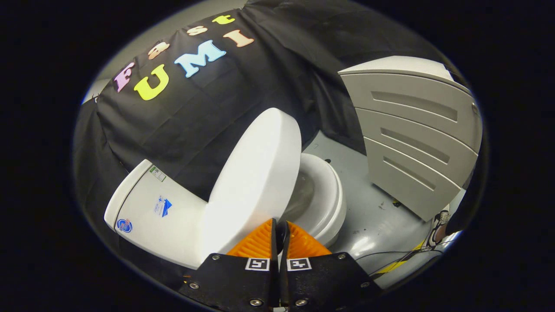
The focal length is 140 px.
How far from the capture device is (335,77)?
2.316 ft

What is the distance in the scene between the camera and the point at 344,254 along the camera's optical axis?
0.06 m

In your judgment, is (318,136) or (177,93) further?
(318,136)

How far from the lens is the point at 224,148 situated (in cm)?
95.2

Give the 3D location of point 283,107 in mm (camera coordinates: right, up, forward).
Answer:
(14, 470, 997)

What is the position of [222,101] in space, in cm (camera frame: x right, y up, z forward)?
(-40.4, 46.9, 82.7)

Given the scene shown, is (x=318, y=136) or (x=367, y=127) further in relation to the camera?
(x=318, y=136)

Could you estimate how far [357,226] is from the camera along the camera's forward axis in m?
0.46

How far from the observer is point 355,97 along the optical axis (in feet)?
0.96

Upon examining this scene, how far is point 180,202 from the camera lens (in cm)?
33.8

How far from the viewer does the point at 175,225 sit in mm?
257

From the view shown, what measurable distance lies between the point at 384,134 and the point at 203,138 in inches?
39.39

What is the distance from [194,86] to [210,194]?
96.7cm

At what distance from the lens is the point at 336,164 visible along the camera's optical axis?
78.1 cm

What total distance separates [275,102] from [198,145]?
0.66 metres

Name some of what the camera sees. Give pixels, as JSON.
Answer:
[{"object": "white toilet lid", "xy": [256, 173]}, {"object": "shoe", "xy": [439, 225]}, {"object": "seat", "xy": [322, 195]}, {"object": "tank", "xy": [147, 203]}, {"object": "grey cabinet", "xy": [416, 143]}]

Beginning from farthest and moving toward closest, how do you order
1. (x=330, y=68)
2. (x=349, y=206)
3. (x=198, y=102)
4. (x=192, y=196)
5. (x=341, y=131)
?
(x=341, y=131) → (x=198, y=102) → (x=330, y=68) → (x=349, y=206) → (x=192, y=196)

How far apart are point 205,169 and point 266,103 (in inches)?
27.90
